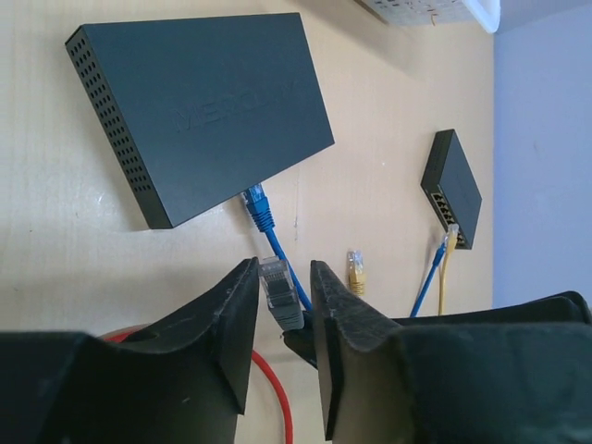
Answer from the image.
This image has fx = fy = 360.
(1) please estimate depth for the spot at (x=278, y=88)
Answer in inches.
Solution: Estimated at 9.6 in.
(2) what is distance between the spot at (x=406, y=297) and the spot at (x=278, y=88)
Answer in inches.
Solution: About 11.9 in, straight-line.
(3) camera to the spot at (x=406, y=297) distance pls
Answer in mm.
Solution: Depth: 441 mm.
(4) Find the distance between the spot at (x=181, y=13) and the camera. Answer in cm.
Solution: It's roughly 21.7 cm from the lens.
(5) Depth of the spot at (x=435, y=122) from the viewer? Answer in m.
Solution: 0.512 m from the camera.
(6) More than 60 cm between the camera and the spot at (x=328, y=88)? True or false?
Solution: False
